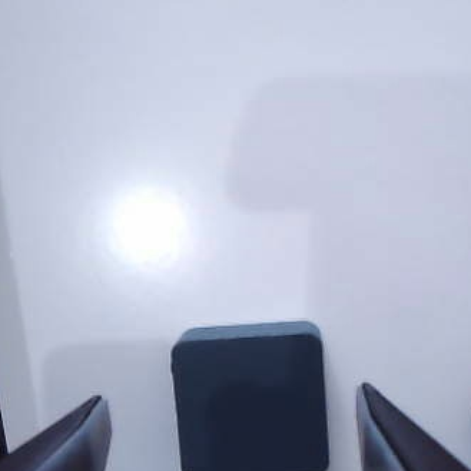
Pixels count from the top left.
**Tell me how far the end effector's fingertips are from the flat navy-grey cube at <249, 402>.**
0.004 meters.

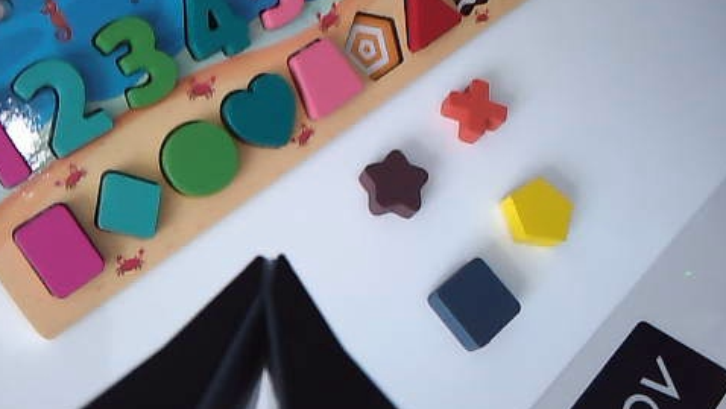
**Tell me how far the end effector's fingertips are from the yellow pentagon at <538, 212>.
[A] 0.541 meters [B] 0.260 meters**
B

